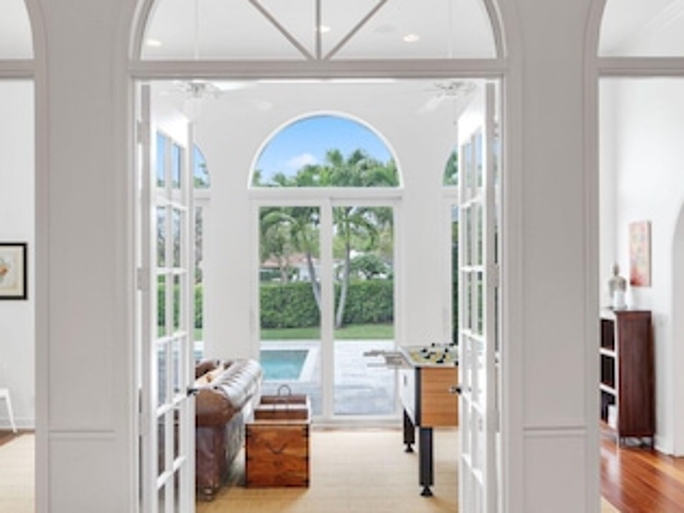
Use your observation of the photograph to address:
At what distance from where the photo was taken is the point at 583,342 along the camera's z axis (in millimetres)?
3066

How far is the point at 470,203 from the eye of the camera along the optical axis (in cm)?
377

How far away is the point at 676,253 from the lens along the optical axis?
20.1 ft

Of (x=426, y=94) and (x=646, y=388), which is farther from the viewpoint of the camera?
(x=426, y=94)

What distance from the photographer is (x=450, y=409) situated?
16.6 ft

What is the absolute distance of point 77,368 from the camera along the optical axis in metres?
3.03

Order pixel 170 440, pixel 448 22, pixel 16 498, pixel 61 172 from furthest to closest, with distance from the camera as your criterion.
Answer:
pixel 448 22 > pixel 16 498 > pixel 170 440 > pixel 61 172

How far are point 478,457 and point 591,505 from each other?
604mm

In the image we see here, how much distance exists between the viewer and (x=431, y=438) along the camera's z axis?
515cm

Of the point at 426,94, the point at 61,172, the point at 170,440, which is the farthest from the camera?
the point at 426,94

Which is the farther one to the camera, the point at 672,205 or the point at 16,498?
the point at 672,205

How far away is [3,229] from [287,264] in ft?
8.83

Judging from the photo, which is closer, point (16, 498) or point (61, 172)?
point (61, 172)

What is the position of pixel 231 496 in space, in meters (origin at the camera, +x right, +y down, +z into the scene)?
(-0.71, 1.53, 5.07)

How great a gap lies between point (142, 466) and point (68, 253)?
93cm

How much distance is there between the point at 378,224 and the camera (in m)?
7.97

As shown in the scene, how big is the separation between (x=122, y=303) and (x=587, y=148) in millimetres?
1870

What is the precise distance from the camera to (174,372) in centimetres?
385

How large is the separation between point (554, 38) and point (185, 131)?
1902 mm

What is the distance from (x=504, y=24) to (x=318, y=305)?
516 centimetres

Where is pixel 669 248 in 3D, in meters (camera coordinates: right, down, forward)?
(2.52, -0.06, 6.16)

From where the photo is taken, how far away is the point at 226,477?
5442 mm

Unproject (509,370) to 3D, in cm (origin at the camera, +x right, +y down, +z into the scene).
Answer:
(64, 44, 307)
